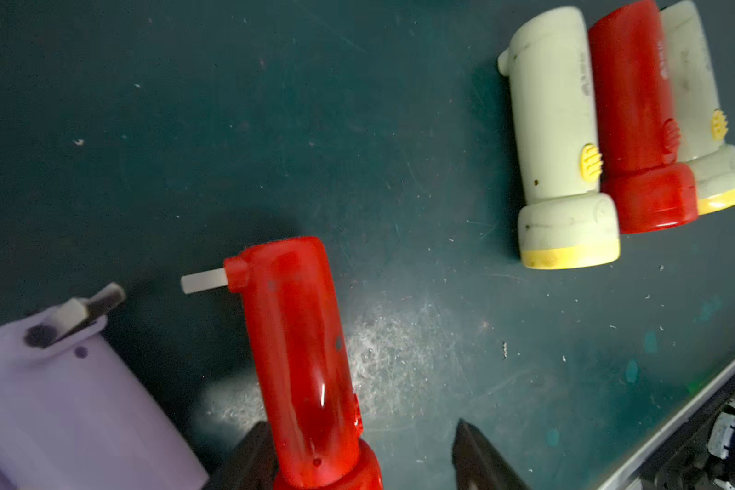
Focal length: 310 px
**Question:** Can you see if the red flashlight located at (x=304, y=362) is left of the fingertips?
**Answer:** Yes.

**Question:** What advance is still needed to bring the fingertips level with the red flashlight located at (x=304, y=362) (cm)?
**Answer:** 1.5 cm.

